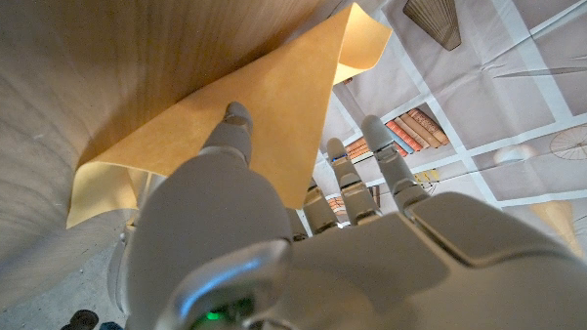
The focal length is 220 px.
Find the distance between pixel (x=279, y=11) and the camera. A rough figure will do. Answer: ~16 cm.
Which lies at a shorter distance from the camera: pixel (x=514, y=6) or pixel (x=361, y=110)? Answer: Pixel (x=514, y=6).
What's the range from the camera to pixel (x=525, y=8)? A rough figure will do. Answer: ~35 cm.
